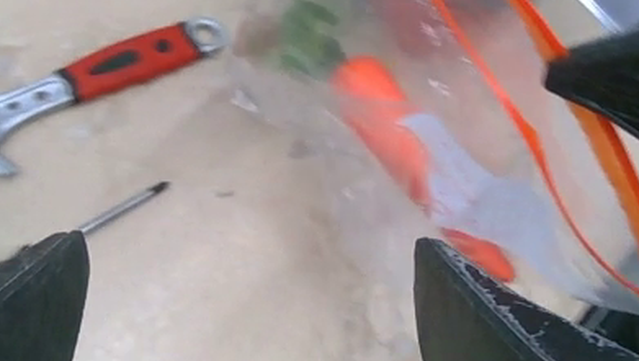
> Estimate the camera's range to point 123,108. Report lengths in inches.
About 20.3 in.
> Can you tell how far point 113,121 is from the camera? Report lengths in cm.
51.0 cm from the camera.
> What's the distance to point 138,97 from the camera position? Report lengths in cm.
It's 52.3 cm away.
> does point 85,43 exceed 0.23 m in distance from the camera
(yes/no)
yes
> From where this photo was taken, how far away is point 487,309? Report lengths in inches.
About 4.1 in from the camera.
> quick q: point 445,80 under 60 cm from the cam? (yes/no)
yes
